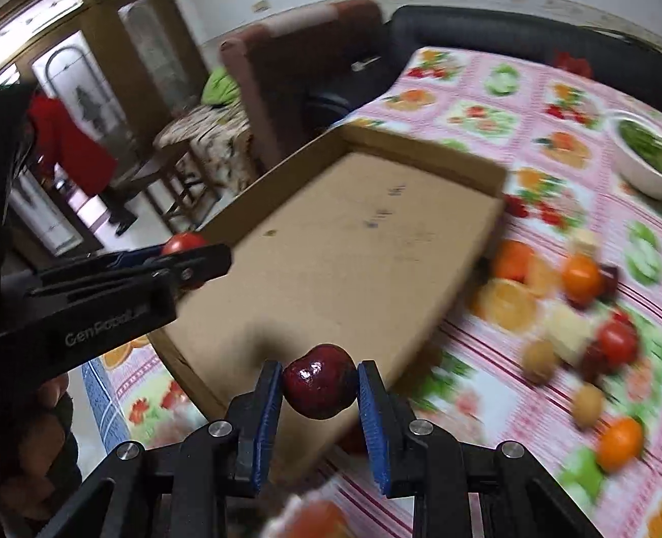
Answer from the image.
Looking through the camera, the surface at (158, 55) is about 2.146 m away.
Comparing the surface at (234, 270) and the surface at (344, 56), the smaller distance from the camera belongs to the surface at (234, 270).
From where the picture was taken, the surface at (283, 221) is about 0.308 m away.
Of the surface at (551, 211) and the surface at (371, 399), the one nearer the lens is the surface at (371, 399).
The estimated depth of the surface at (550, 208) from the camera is 0.250 m.
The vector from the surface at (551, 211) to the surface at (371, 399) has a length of 0.276 m.
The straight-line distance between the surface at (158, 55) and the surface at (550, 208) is 3.323 m.
